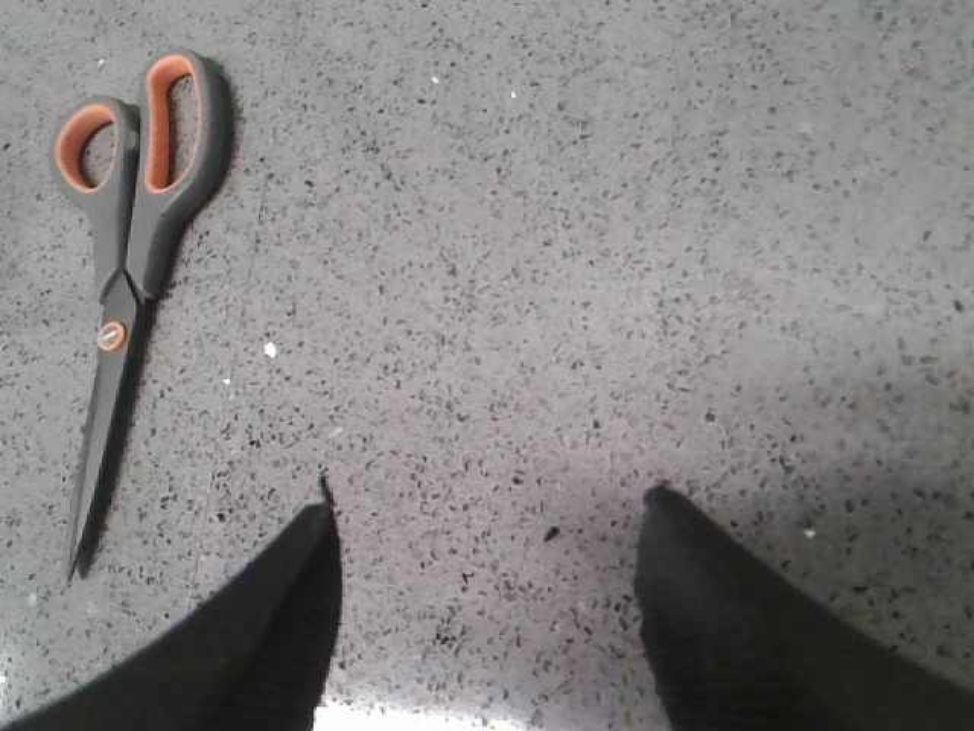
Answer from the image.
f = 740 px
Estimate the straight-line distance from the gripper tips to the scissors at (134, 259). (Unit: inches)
8.4 inches

